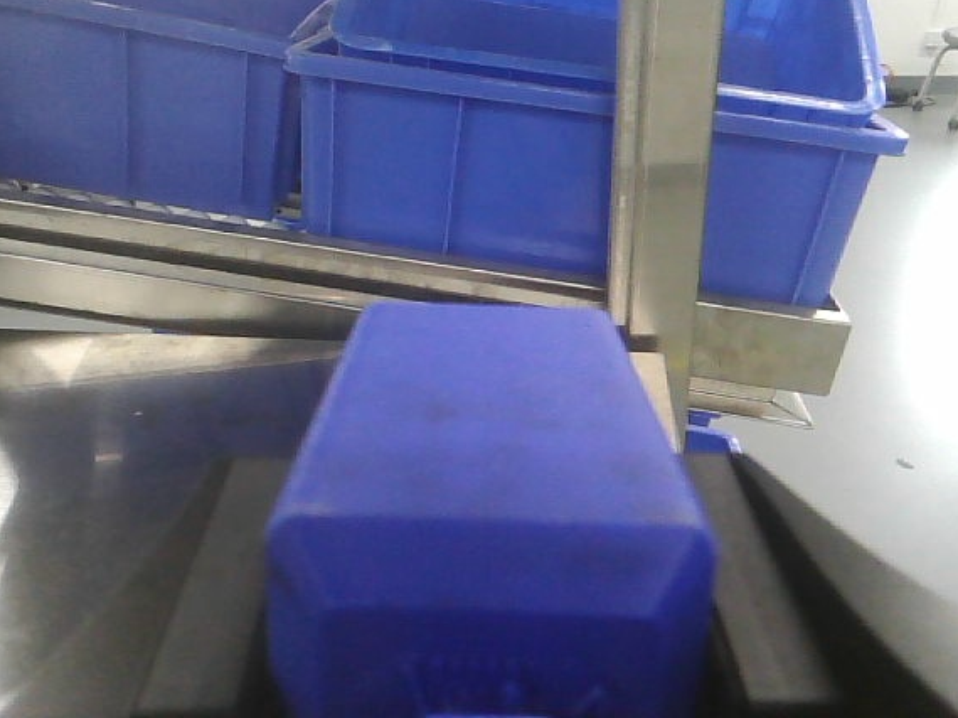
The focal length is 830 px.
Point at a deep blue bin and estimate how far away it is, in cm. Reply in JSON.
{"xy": [489, 536], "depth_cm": 7.5}
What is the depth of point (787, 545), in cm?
9.1
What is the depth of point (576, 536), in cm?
7.5
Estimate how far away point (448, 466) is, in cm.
8.3
